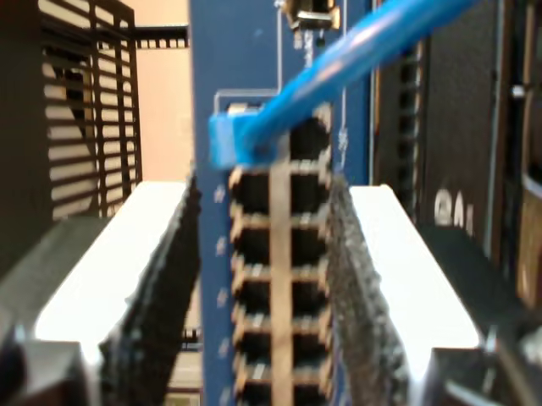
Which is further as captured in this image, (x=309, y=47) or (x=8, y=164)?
(x=8, y=164)

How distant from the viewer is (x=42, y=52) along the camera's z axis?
34.3 centimetres

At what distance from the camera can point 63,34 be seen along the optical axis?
1.213ft

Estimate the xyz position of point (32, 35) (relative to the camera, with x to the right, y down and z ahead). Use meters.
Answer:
(-0.156, -0.106, 0.331)

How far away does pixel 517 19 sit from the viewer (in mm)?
110

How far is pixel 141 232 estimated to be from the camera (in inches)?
3.53

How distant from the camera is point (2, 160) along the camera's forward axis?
1.012 ft

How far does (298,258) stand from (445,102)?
56 mm

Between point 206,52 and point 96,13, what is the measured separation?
34.8 cm

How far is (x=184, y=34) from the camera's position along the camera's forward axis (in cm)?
74.4

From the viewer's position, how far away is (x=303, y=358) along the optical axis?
15.2cm

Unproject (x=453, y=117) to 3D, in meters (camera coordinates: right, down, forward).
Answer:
(0.039, -0.019, 0.116)

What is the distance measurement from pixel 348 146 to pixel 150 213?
5.6cm

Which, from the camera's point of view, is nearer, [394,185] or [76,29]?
[394,185]

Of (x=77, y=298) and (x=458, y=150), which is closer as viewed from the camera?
(x=77, y=298)

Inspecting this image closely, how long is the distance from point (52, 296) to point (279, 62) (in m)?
0.078

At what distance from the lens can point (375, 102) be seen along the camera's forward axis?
11.9cm

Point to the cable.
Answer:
[364,46]
